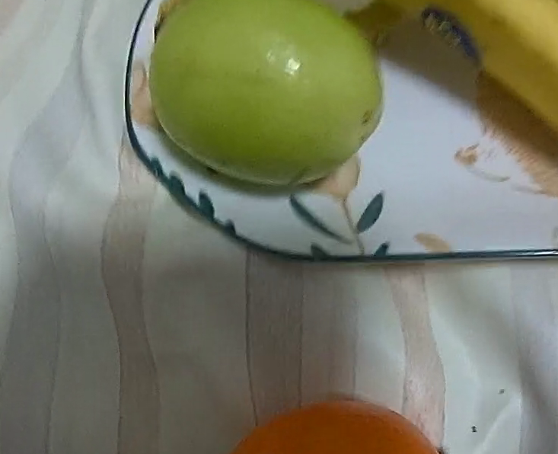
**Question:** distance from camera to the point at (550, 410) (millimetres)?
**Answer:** approx. 99 mm

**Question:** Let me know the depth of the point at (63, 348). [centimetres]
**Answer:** approx. 11.0 cm

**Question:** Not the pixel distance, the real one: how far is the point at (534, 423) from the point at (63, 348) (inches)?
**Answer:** approx. 4.9 in

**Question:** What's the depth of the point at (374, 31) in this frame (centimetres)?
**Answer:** approx. 13.5 cm

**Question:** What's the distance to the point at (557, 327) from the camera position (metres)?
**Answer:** approx. 0.105 m

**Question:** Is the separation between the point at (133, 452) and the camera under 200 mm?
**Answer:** yes

